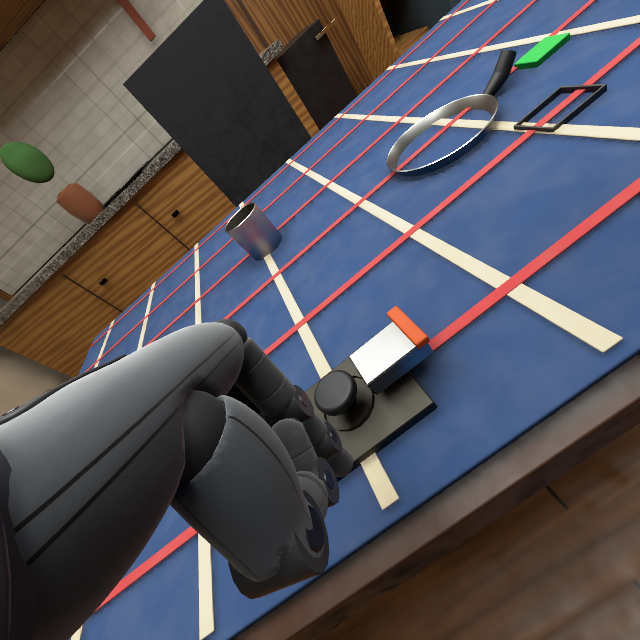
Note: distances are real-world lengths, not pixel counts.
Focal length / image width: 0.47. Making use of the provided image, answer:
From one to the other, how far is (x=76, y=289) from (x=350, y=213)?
110.08 inches

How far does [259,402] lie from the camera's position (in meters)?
0.141

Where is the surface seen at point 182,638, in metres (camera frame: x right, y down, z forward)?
(-0.118, 0.273, 0.273)

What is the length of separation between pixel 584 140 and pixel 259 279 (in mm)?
485

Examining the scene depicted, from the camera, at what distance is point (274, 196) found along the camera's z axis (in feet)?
2.738

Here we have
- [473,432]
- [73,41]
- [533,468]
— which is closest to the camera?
[533,468]

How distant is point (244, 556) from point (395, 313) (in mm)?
227

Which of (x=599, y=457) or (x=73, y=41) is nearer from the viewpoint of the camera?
(x=599, y=457)

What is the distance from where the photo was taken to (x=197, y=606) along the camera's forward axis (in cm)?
28.3

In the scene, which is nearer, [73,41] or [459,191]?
[459,191]

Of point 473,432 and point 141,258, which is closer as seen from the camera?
point 473,432

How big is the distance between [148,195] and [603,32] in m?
2.567

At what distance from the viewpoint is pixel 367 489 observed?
25.6cm

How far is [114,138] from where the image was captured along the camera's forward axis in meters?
2.598

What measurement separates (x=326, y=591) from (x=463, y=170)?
1.591ft

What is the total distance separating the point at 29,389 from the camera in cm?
269.1

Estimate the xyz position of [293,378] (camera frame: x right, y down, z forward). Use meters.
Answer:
(-0.032, 0.070, 0.384)

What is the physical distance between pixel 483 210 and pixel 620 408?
242mm

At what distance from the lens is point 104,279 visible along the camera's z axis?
2501 mm

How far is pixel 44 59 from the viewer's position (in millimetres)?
2250

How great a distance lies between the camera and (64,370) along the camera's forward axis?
9.310ft

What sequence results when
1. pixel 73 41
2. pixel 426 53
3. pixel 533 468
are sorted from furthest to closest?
pixel 73 41 → pixel 426 53 → pixel 533 468

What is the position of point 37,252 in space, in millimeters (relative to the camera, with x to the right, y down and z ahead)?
(-2522, -603, 2846)
